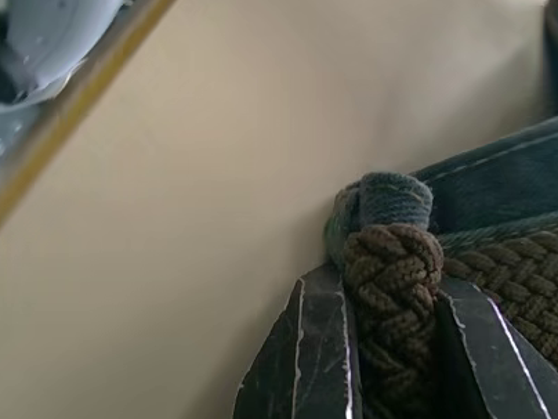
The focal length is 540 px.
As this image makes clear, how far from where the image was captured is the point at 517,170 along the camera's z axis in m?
0.11

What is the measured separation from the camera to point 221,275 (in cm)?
9.9

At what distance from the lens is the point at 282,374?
65 mm

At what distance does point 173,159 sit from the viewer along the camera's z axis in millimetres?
98

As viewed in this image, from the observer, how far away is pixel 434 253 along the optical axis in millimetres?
81

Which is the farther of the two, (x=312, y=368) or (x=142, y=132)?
(x=142, y=132)

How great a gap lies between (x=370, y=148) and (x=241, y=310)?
5.2cm

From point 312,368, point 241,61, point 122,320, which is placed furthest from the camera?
point 241,61

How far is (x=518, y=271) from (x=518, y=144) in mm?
36

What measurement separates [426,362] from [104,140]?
62 mm

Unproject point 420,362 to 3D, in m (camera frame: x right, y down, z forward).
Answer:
(0.020, 0.022, 0.073)

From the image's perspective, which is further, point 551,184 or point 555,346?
point 551,184

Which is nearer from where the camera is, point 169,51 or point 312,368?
point 312,368

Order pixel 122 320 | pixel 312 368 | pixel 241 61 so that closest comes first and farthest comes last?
pixel 312 368 → pixel 122 320 → pixel 241 61

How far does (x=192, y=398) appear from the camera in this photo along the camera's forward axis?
91 mm

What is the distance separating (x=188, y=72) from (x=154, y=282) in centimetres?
3.9

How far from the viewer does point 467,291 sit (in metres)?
0.08

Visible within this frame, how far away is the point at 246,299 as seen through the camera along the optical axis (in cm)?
10.1

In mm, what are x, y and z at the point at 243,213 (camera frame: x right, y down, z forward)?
(-6, 1, 104)

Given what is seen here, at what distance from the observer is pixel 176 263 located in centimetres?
9.5

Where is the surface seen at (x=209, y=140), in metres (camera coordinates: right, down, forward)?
(-0.013, -0.013, 0.103)

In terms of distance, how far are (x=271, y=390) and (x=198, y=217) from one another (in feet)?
0.14

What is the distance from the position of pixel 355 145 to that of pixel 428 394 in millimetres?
66
